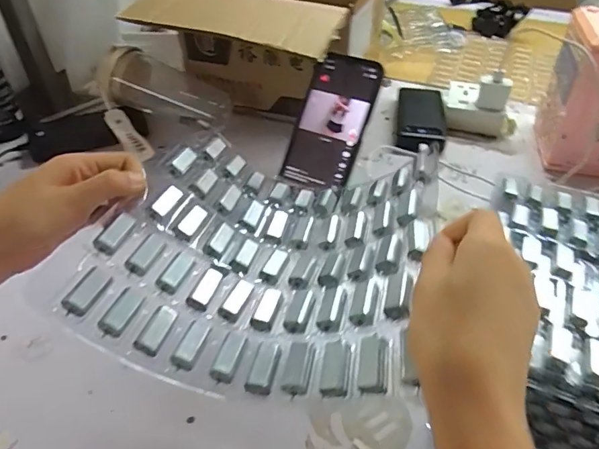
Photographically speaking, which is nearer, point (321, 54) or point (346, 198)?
point (346, 198)

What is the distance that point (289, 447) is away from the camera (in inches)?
14.28

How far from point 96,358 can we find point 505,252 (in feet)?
1.170

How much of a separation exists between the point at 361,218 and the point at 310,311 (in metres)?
0.094

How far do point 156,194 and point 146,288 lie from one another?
6.8cm

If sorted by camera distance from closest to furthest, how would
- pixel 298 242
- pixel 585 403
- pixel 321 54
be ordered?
1. pixel 585 403
2. pixel 298 242
3. pixel 321 54

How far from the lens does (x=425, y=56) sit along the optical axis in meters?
0.829

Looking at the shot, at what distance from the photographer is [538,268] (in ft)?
1.173

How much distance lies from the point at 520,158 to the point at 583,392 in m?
0.433

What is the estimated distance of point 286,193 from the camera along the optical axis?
41.2 centimetres

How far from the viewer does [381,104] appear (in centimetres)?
74.1

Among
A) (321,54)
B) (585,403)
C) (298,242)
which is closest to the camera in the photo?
(585,403)

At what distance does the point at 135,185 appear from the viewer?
32.0cm

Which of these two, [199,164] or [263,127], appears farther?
[263,127]

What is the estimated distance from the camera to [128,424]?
0.384 metres

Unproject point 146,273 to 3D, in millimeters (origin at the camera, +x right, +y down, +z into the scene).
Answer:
(-101, 31, 308)

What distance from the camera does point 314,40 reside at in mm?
506

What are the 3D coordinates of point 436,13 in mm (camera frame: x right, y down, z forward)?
(314, -483, 993)

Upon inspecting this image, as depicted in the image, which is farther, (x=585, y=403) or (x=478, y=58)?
(x=478, y=58)

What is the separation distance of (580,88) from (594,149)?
0.286 feet

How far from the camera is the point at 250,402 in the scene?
387 millimetres

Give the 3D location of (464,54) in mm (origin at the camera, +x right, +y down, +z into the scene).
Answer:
(310, -319, 820)

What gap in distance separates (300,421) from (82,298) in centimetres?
19.7
